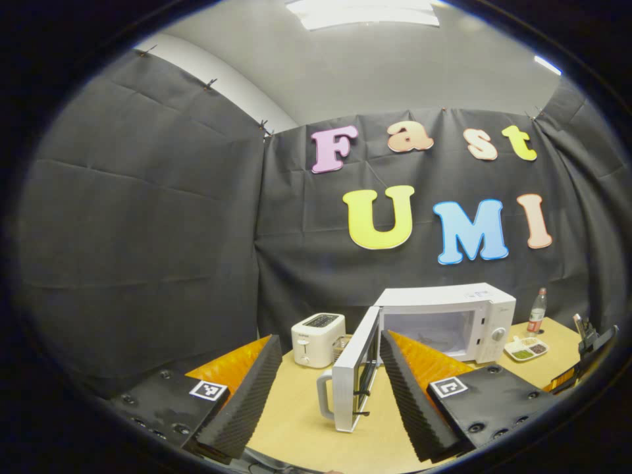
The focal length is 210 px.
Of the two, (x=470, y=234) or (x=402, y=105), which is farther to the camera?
(x=402, y=105)

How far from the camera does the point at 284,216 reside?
1147mm

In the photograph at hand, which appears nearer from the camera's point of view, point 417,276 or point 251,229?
point 417,276

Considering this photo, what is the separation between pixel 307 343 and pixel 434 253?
693 mm

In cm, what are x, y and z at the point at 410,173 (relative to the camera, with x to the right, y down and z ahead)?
(47.9, -37.3, 95.6)

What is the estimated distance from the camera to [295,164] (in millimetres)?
1221

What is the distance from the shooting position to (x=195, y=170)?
0.829 meters

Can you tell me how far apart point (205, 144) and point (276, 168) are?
19.41 inches

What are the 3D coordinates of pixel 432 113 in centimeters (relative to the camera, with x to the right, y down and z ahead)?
(72.1, -89.7, 95.8)

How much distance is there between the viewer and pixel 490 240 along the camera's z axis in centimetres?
74.1

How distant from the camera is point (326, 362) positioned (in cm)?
60.7

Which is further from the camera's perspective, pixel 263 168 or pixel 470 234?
pixel 263 168

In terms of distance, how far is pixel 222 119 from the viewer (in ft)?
3.191

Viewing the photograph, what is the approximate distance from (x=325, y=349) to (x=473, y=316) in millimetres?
487

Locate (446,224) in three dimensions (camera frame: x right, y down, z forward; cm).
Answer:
(60.5, -6.7, 84.3)

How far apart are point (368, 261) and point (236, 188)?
804mm

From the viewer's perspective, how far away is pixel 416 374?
0.078 m

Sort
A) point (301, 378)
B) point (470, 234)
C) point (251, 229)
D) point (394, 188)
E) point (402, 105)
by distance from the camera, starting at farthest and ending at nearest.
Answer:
point (402, 105) → point (251, 229) → point (394, 188) → point (470, 234) → point (301, 378)

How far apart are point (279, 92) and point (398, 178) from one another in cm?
232.3

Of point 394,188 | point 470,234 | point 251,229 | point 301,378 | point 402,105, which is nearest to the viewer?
point 301,378

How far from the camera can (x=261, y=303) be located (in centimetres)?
112.5

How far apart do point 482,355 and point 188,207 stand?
1.271 meters

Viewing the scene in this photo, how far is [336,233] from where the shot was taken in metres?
1.033
